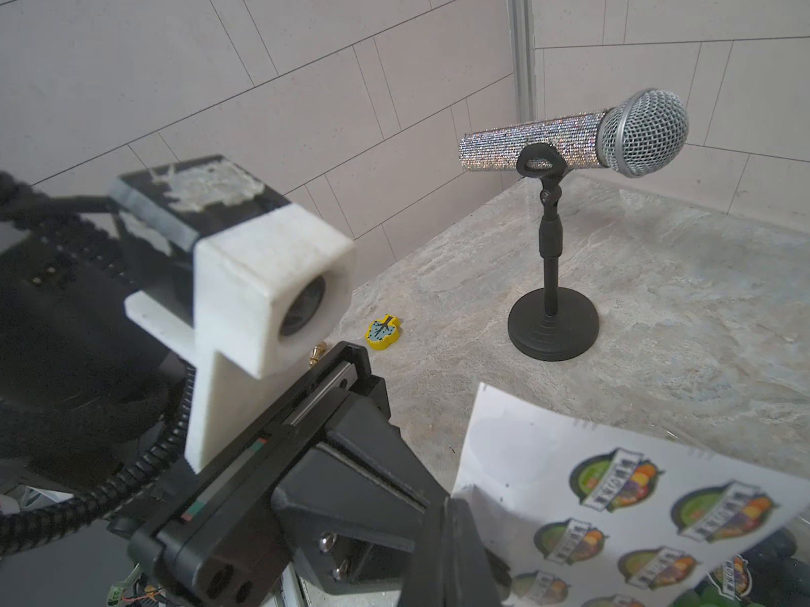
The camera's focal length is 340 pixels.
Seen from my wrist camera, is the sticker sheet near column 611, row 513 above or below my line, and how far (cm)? 0.6 up
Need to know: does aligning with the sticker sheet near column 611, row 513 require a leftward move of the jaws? no
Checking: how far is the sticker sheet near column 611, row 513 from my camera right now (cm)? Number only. 8.9
